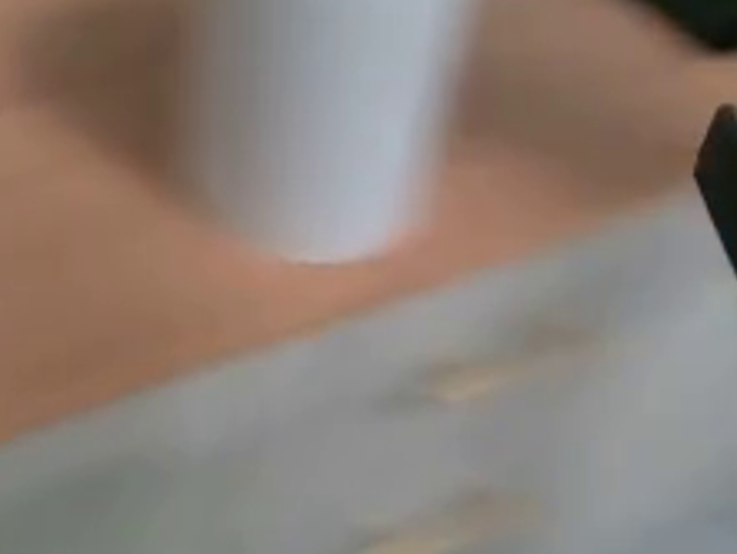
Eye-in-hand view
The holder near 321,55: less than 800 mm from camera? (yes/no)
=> Yes.
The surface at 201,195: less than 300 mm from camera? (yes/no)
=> No.
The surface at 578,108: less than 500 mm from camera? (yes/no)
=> No.
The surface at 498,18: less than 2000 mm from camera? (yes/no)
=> Yes.
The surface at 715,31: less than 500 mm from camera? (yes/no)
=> No.
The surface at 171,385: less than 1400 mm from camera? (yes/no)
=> Yes.
